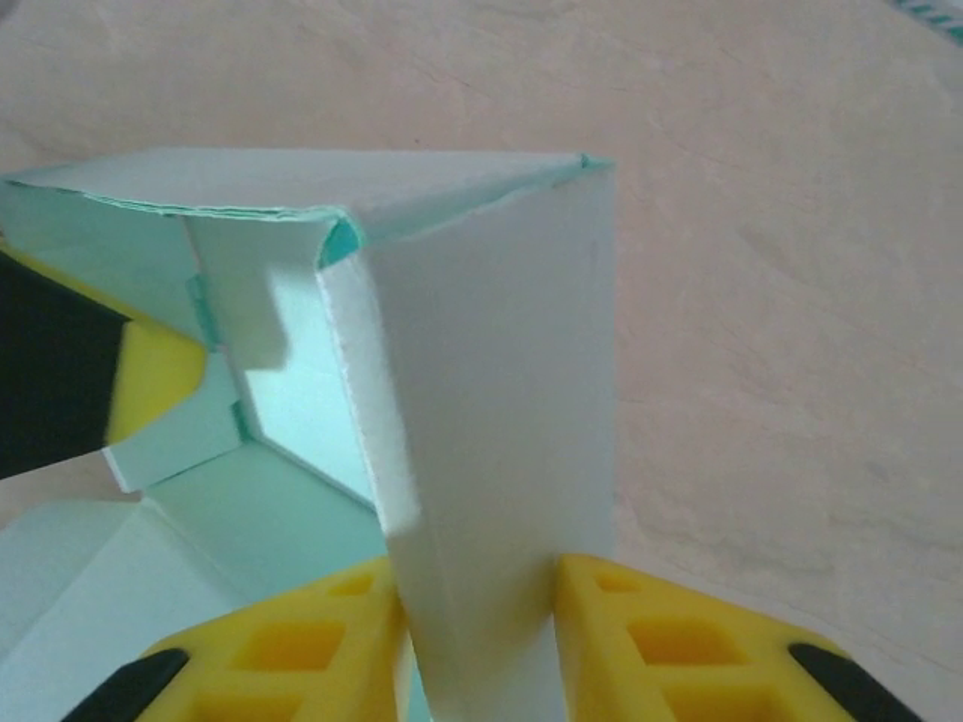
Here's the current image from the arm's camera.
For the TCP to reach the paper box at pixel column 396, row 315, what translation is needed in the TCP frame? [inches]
left by 0.4; up by 2.0; back by 0.4
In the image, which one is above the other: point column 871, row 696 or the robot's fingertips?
the robot's fingertips
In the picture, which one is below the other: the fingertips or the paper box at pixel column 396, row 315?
the fingertips
